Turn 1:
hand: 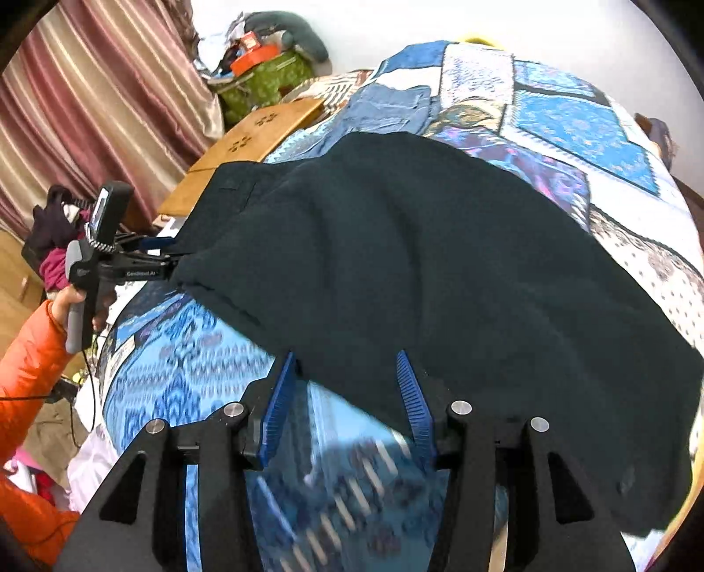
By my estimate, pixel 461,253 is 6 inches from the camera.
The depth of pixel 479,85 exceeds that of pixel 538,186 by 7 inches.
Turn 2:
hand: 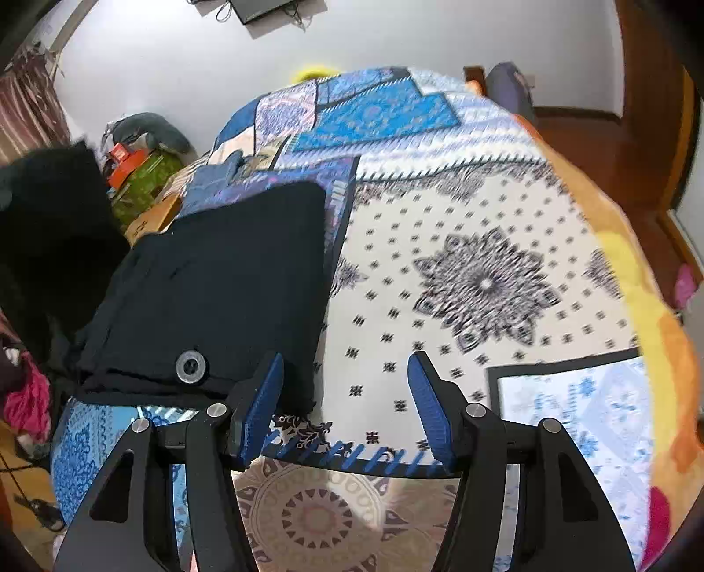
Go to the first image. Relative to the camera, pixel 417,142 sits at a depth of 8 inches.
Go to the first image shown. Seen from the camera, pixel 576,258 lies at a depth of 5 inches.
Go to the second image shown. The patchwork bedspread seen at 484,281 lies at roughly 7 inches from the camera.
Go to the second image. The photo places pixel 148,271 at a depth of 8 inches.
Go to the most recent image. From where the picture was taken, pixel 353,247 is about 8 inches away.
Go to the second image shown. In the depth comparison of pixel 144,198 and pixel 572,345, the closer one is pixel 572,345.
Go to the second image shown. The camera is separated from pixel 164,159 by 51 inches.
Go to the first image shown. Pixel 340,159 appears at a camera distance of 9 inches.
